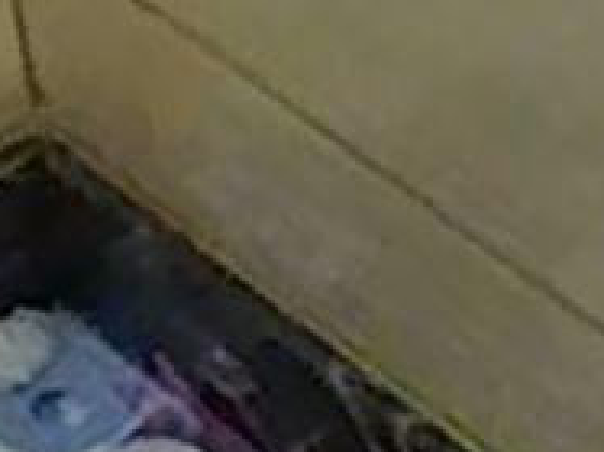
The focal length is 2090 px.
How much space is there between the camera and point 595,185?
654mm

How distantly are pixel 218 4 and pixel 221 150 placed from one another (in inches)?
2.59

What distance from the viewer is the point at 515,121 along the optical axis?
666 millimetres

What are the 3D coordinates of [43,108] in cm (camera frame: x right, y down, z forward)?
(-10.5, -4.8, 87.2)

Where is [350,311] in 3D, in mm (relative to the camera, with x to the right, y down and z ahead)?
(18, 32, 788)

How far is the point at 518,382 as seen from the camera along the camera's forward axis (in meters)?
0.73

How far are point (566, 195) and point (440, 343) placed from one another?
10.8cm

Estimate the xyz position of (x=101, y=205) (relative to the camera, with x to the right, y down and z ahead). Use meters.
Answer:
(-0.083, -0.009, 0.885)

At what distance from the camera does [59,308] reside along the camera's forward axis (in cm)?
93.4

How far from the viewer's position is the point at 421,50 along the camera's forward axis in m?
0.69

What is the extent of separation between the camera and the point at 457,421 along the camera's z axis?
0.77 m

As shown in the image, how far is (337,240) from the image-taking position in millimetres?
768

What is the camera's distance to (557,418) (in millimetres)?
726

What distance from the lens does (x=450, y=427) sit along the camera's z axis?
30.69 inches
